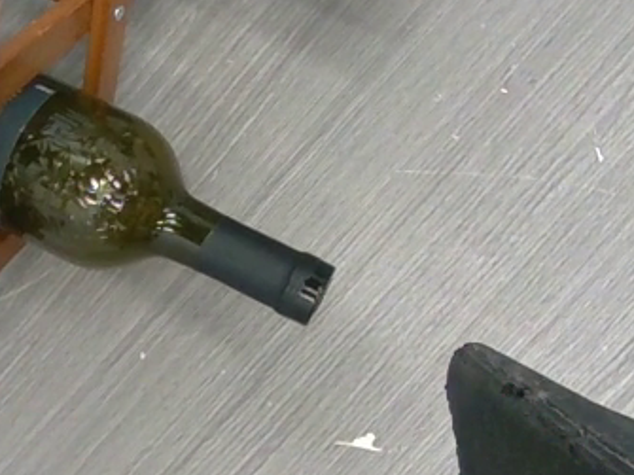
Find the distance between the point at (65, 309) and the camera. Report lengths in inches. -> 17.6
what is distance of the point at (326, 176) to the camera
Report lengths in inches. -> 17.6
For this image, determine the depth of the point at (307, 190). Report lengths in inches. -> 17.6
